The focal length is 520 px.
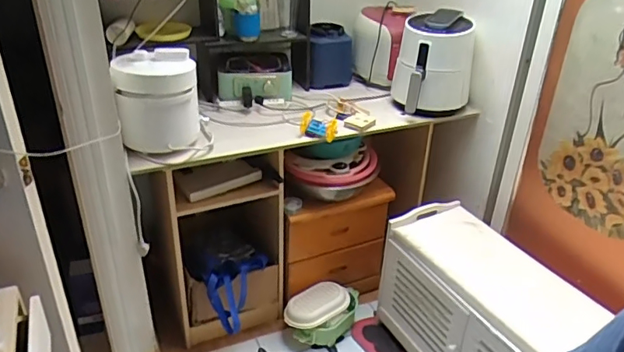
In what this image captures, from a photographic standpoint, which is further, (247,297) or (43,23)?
(247,297)

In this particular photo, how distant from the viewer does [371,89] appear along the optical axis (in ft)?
6.608

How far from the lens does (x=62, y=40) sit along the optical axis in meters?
1.213

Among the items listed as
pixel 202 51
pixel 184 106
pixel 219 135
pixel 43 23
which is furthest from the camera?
pixel 202 51

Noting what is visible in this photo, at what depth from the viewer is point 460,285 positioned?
60.61 inches

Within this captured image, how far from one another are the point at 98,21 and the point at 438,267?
44.55 inches

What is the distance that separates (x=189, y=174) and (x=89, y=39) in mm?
548

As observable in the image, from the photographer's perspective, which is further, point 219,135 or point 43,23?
point 219,135

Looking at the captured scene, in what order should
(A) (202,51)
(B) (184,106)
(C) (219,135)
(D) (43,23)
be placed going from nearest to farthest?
(D) (43,23)
(B) (184,106)
(C) (219,135)
(A) (202,51)

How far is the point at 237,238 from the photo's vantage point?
183.7 centimetres

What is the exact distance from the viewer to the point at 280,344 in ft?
6.027

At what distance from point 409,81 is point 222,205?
735mm

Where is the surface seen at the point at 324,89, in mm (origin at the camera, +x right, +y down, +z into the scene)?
(46, -328, 1979)

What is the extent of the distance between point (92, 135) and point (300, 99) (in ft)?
2.567

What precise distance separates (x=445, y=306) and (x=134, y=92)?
3.501ft

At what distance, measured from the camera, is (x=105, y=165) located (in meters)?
1.320

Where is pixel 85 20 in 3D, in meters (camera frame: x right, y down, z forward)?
(-0.515, -0.352, 1.190)

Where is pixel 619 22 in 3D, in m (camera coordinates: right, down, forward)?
(0.781, -0.388, 1.331)

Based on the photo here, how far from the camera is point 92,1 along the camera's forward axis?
1.172 m

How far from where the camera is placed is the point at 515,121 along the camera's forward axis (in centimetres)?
172.2

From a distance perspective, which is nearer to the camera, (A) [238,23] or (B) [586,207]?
(B) [586,207]

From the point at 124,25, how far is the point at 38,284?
0.917 m

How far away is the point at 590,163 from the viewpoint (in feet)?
4.803
